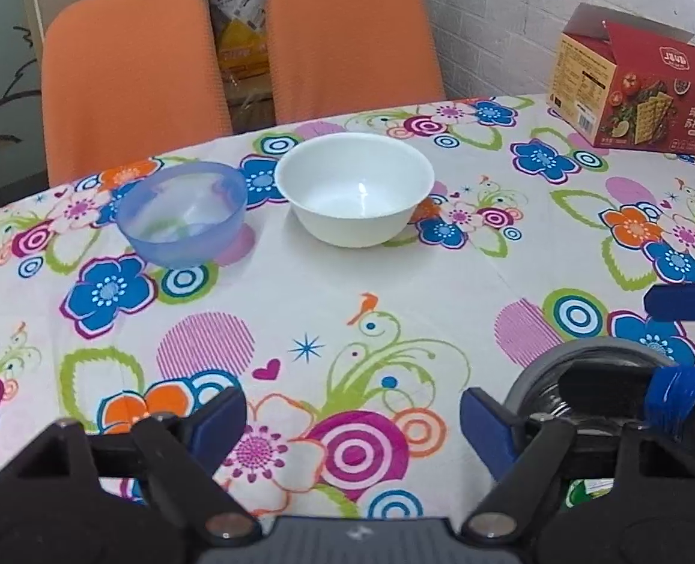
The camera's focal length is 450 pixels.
I'd like to know which is nearer the camera: the surface at (x=508, y=38) or the surface at (x=78, y=267).
1. the surface at (x=508, y=38) 2. the surface at (x=78, y=267)

2.

At what distance from the camera does the surface at (x=412, y=32) appear?
1. 25.3cm 2. 87.2cm 3. 47.0cm

2.

Determine the distance from the surface at (x=371, y=86) to the surface at (x=464, y=353).
1. 160.5cm 2. 330.3cm 3. 78.0cm 4. 37.9cm

3.

What's the distance to the surface at (x=464, y=353) from the camera position?
1. 18.2cm 2. 27.0cm

2.

